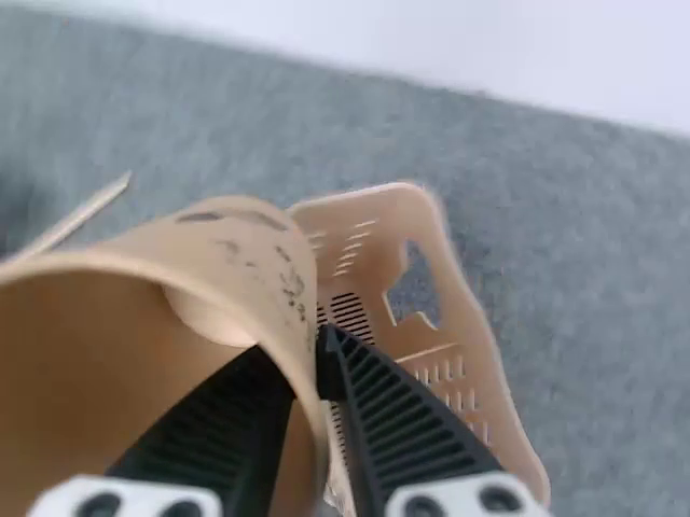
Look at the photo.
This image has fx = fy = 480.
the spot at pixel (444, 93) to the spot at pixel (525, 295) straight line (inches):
8.1
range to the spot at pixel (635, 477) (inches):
13.7
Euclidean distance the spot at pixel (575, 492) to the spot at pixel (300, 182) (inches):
11.9
